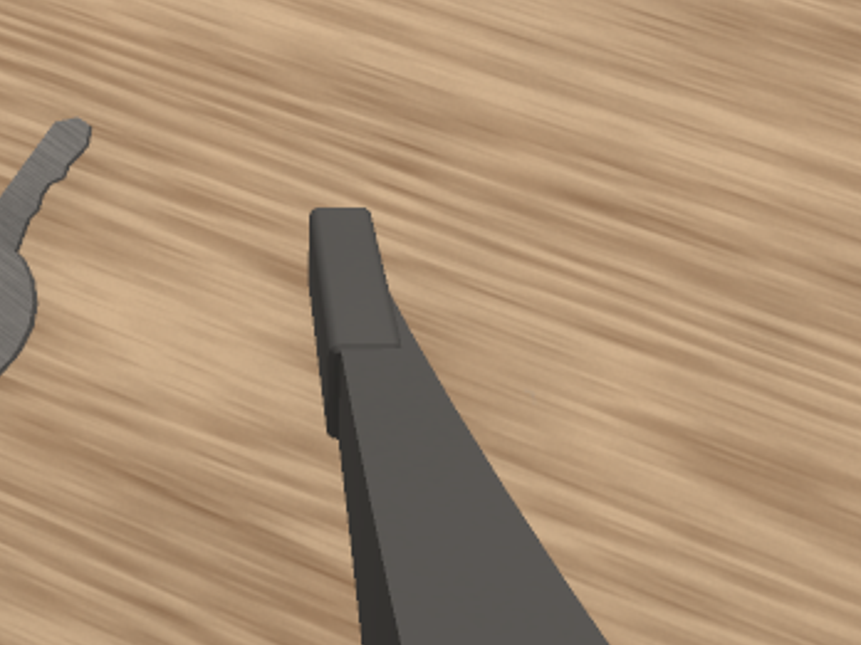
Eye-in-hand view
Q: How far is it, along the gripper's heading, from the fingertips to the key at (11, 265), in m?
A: 0.069 metres
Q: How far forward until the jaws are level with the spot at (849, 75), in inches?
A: 2.8 inches
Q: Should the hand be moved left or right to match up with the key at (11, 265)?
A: left
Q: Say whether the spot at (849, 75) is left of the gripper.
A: no
